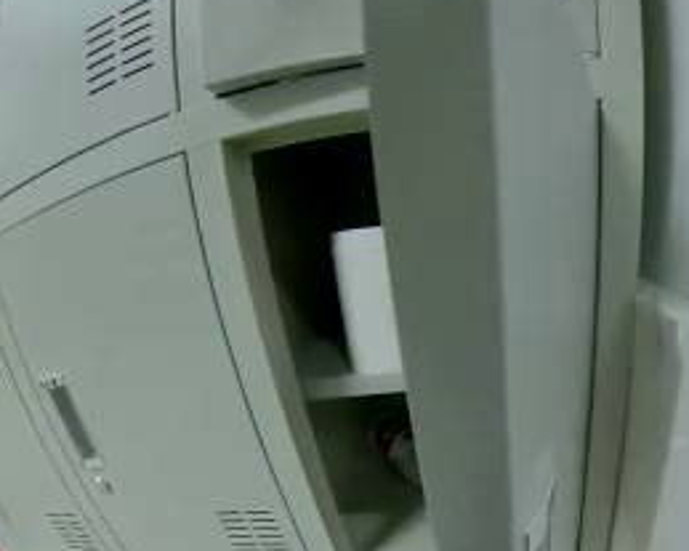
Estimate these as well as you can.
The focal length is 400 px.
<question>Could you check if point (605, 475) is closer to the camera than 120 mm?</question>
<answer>no</answer>
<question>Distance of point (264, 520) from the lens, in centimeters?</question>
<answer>Its depth is about 37.4 cm.</answer>
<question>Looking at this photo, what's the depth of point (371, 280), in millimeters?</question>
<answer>About 374 mm.</answer>
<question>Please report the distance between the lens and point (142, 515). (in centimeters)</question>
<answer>Its depth is about 41.7 cm.</answer>
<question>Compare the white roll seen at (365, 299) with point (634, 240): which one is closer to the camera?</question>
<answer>I'd say point (634, 240).</answer>
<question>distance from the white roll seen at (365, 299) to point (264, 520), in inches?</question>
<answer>About 9.6 in.</answer>
